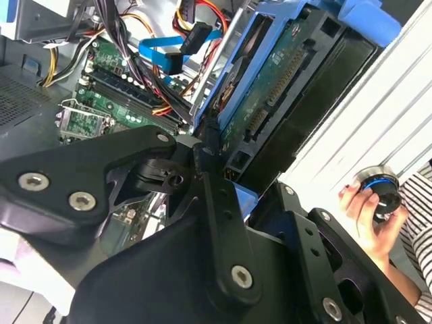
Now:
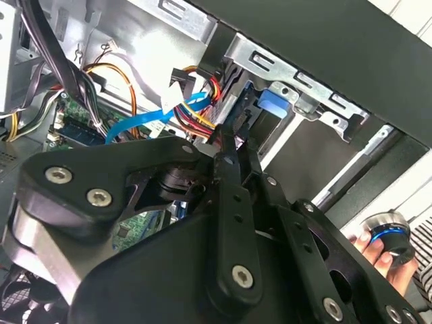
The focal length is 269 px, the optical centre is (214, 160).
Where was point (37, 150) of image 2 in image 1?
[66, 97]
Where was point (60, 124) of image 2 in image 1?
[91, 68]
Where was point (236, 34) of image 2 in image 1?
out of view
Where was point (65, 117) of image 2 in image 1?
[94, 65]
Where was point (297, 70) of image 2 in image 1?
out of view
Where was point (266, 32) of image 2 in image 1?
out of view
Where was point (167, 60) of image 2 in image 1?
hidden
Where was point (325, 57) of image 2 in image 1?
out of view
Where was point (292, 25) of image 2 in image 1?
out of view
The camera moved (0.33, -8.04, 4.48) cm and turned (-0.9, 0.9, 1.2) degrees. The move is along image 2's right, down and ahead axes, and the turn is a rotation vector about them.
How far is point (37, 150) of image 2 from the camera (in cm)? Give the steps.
In image 1: (66, 97)
Lens distortion: small
With the camera's turn undone = (66, 97) rotated by (0.9, -0.9, -1.2) degrees = (59, 95)
Shift in y = 95 - 150 = -55 px
Pixels from centre = 95 - 160 = -65 px
Depth = (focal length * move down - pixels from centre * move ahead) / shift = (269 * (-8.04) - (-65) * 4.48) / (-55) = (-2162.76 - (-291.2)) / (-55) = -1871.56 / (-55) = 34.0 cm
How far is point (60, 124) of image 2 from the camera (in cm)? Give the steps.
In image 1: (91, 68)
Lens distortion: small
With the camera's turn undone = (91, 68) rotated by (0.9, -0.9, -1.2) degrees = (83, 65)
Shift in y = 65 - 124 = -59 px
Pixels from centre = 65 - 160 = -95 px
Depth = (focal length * move down - pixels from centre * move ahead) / shift = (269 * (-8.04) - (-95) * 4.48) / (-59) = (-2162.76 - (-425.6)) / (-59) = -1737.16 / (-59) = 29.4 cm
